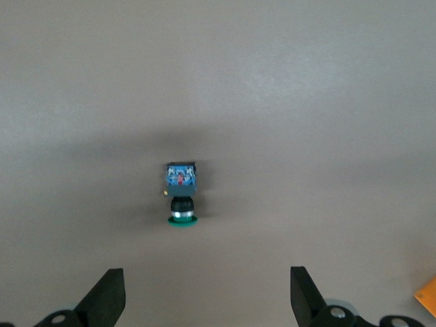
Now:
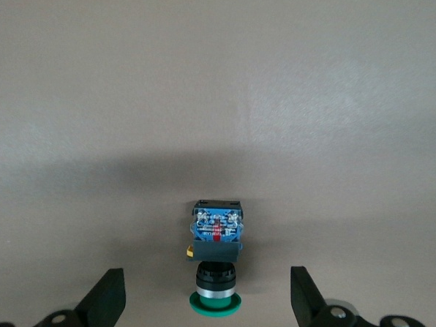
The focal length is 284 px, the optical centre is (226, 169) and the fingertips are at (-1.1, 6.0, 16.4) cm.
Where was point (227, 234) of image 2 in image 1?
[186, 180]
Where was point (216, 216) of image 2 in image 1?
[179, 170]
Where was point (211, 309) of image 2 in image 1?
[180, 222]
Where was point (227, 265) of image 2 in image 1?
[187, 198]
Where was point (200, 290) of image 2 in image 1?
[173, 213]
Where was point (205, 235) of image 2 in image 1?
[174, 181]
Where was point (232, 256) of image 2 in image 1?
[191, 192]
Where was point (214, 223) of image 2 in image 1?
[178, 174]
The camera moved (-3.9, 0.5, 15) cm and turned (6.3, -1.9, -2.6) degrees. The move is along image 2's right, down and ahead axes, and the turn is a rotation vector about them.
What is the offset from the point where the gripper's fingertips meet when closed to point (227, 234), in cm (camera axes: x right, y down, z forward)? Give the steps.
Match in image 1: (186, 180)
Lens distortion: small
With the camera's turn undone = (186, 180) rotated by (-6.3, 1.9, 2.6) degrees = (194, 210)
Disparity in x = 194 - 227 = -33 px
Pixels from centre = 194 - 226 = -32 px
Depth = (focal length · move right - pixels from centre · move ahead) / disparity = (284 · (-3.9) - (-32) · 15) / (-33) = (-1107.6 - (-480)) / (-33) = -627.6 / (-33) = 19.0 cm
Right of the camera = (x - centre x) · depth / focal length = (227 - 226) · 19.0 / 284 = 0.1 cm
Down from the camera = (y - centre y) · depth / focal length = (234 - 169) · 19.0 / 284 = 4.3 cm
From the fingertips = (right, down, depth) - fingertips = (0.1, 4.3, 19.0) - (-1.1, 6.0, 16.4) = (1.2, -1.7, 2.6) cm
Between the fingers? no
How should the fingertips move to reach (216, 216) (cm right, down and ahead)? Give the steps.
Match in image 1: (179, 170)
Lens distortion: small
With the camera's turn undone = (179, 170) rotated by (-6.3, 1.9, 2.6) degrees = (188, 199)
Disparity in x = 188 - 216 = -28 px
Pixels from centre = 188 - 226 = -38 px
Depth = (focal length · move right - pixels from centre · move ahead) / disparity = (284 · (-3.9) - (-38) · 15) / (-28) = (-1107.6 - (-570)) / (-28) = -537.6 / (-28) = 19.2 cm
Right of the camera = (x - centre x) · depth / focal length = (216 - 226) · 19.2 / 284 = -0.7 cm
Down from the camera = (y - centre y) · depth / focal length = (216 - 169) · 19.2 / 284 = 3.2 cm
From the fingertips = (right, down, depth) - fingertips = (-0.7, 3.2, 19.2) - (-1.1, 6.0, 16.4) = (0.4, -2.8, 2.8) cm
Between the fingers? no
